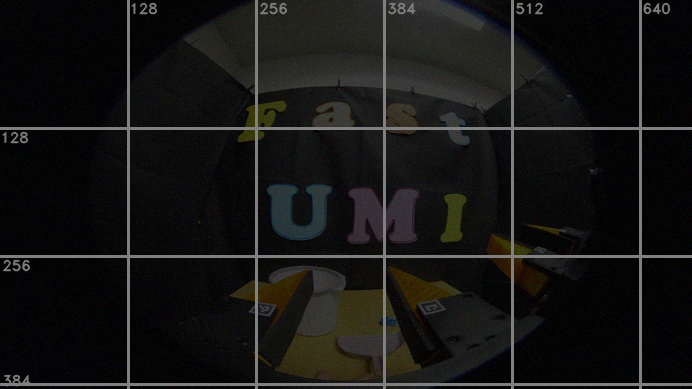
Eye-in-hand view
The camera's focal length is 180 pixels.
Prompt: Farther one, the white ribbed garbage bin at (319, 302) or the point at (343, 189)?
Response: The point at (343, 189)

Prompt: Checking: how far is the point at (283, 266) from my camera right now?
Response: Around 79.7 centimeters

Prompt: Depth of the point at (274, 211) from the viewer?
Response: Around 82.6 centimeters

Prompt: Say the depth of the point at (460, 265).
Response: Around 78.1 centimeters

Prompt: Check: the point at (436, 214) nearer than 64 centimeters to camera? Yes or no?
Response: No

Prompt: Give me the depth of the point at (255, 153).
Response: Around 88.2 centimeters

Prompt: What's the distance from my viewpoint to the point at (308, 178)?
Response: Around 86.5 centimeters

